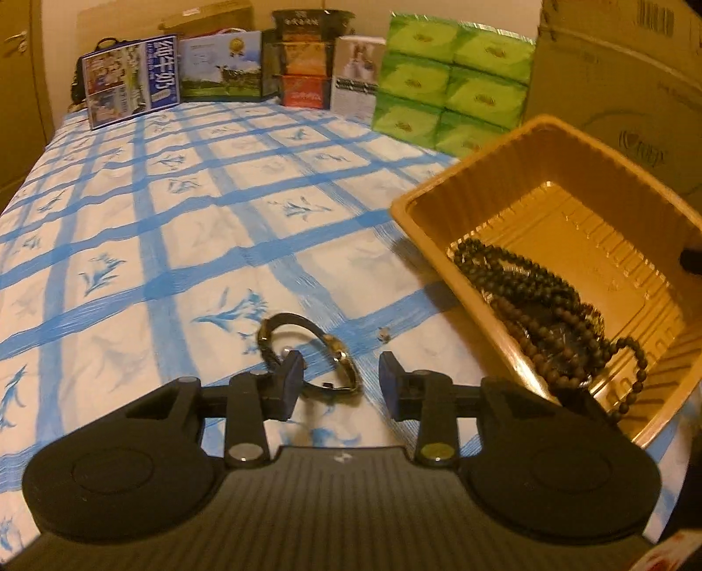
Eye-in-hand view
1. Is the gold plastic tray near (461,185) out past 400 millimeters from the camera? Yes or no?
No
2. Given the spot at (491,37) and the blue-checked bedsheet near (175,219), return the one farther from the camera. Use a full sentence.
Depth comparison of the spot at (491,37) and the blue-checked bedsheet near (175,219): the farther is the spot at (491,37).
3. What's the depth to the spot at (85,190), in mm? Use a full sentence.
The estimated depth of the spot at (85,190) from the camera is 360 millimeters.
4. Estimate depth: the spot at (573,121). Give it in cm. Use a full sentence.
The spot at (573,121) is at a depth of 32.4 centimeters.
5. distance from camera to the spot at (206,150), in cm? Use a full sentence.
Along the camera's viewing axis, the spot at (206,150) is 46.4 centimeters out.
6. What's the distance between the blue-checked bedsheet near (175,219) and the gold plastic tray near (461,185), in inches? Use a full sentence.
The real-world distance between the blue-checked bedsheet near (175,219) and the gold plastic tray near (461,185) is approximately 11.3 inches.
